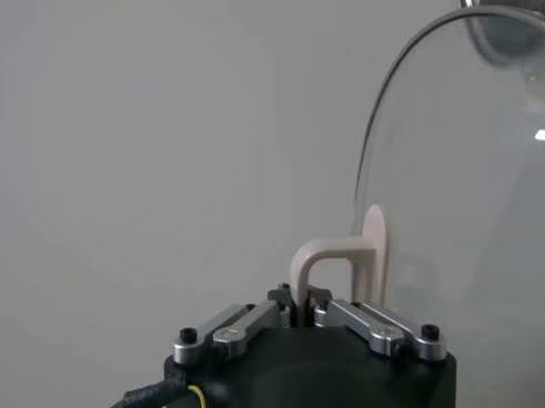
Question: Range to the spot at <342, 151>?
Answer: 23.0 inches

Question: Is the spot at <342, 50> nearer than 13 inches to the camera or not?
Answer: Nope

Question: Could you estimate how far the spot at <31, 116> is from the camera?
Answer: 26.6 inches

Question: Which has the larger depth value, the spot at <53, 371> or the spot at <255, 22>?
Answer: The spot at <53, 371>

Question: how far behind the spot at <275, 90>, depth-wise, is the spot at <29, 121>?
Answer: 3.8 inches

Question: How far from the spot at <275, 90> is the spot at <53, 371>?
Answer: 31.1 inches

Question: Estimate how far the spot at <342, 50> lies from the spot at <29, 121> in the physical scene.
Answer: 22.7 inches

